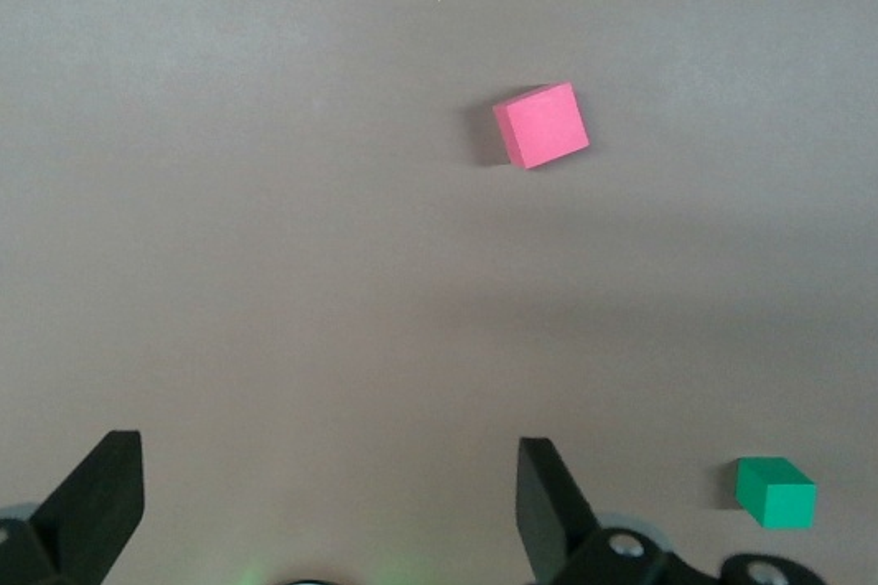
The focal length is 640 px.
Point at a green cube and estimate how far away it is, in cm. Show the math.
Location: (776, 491)
Edges: (775, 457), (775, 529)
Size in pixels = 529 − 457 = 72 px
Physical size ≈ 7.3 cm
Depth = focal length × physical size ÷ size in pixels = 640 × 7.3 ÷ 72 = 64.9 cm
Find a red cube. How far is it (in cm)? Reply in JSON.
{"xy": [542, 126], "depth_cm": 55.7}
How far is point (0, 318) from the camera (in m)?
0.659
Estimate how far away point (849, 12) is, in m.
0.594
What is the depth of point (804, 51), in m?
0.601
